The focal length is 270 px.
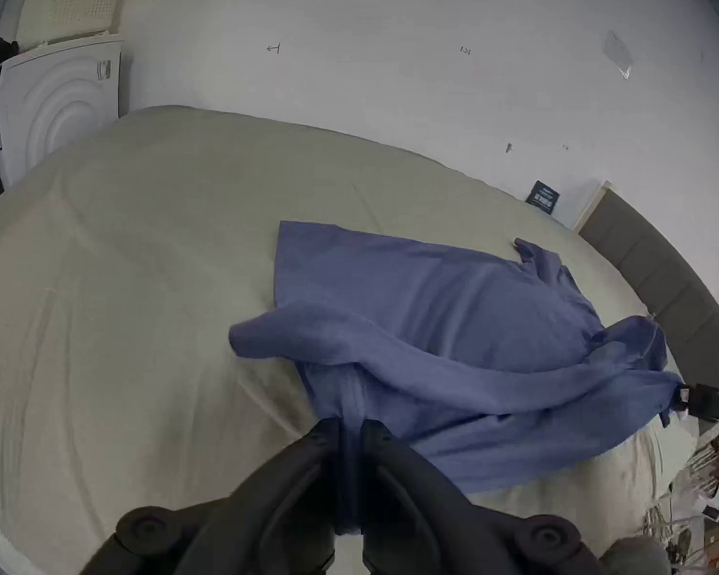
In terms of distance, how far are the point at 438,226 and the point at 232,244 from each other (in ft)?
1.152

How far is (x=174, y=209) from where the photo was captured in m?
0.295

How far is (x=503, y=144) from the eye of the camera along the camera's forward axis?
0.945m

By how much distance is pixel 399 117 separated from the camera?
89.1 centimetres

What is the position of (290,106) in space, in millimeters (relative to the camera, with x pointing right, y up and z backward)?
(-246, 668, -846)

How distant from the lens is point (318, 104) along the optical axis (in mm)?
850

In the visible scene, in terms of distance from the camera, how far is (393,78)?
2.598 feet

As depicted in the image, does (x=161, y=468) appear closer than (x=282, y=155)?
Yes

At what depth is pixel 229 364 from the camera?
187 mm

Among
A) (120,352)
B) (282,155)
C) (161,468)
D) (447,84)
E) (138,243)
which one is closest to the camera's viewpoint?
(161,468)

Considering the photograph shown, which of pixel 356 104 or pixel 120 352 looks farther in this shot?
pixel 356 104

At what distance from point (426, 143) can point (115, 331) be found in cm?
109.3

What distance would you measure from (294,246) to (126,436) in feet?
0.803

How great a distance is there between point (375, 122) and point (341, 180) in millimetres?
584

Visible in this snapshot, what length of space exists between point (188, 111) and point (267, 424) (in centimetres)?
105.7

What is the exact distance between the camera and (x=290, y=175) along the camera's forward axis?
0.452 meters

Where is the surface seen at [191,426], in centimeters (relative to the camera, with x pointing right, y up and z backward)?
(-11.4, -9.3, -14.6)

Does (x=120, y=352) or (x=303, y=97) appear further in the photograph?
(x=303, y=97)

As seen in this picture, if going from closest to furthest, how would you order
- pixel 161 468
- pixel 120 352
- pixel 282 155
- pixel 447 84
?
1. pixel 161 468
2. pixel 120 352
3. pixel 282 155
4. pixel 447 84

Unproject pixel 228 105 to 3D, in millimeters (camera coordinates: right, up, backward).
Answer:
(-481, 697, -813)

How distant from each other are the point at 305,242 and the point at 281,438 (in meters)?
0.212

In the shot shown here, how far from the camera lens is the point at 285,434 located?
0.164 meters

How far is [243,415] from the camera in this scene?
164 mm
